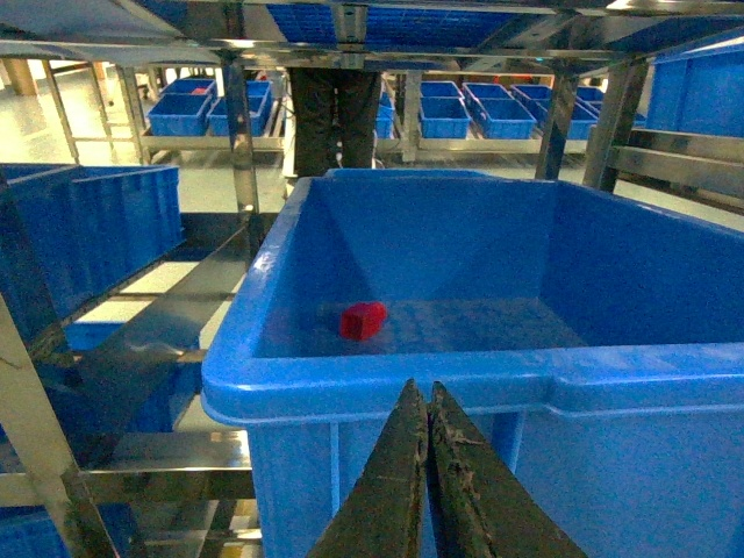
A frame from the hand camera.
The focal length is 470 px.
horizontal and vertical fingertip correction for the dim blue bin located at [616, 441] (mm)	81 to the right; 70 down
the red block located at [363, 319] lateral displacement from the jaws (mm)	37 to the left
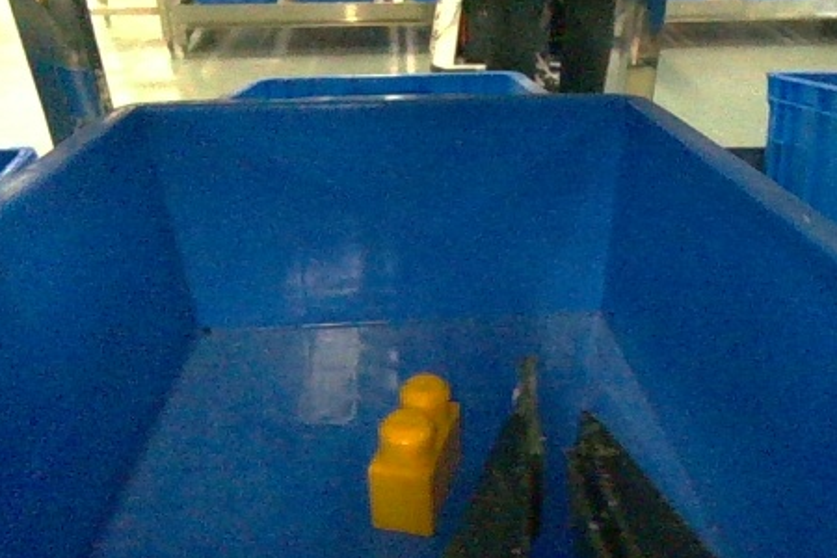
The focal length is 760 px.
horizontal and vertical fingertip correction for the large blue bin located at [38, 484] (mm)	200 to the left; 168 down
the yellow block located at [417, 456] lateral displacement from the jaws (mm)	41 to the left
